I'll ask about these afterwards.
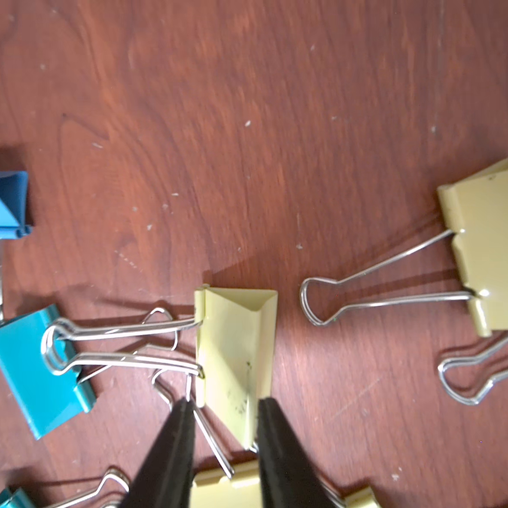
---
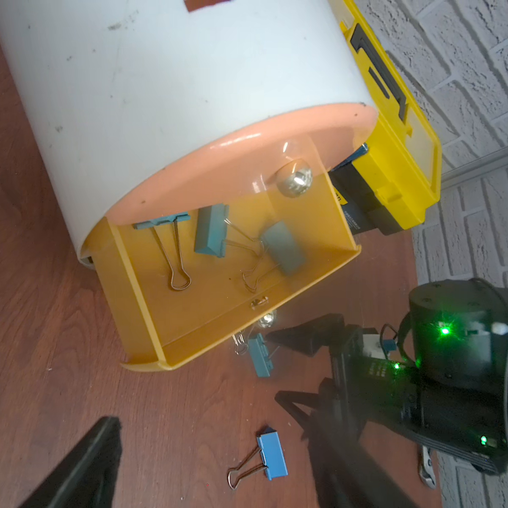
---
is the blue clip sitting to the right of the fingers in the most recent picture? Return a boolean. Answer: True
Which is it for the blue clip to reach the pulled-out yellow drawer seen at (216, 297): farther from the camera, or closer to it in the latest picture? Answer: Closer
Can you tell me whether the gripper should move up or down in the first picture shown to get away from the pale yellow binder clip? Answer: Down
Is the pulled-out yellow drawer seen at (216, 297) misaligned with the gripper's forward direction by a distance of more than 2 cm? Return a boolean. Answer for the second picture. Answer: True
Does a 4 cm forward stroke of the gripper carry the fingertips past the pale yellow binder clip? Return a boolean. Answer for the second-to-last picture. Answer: True
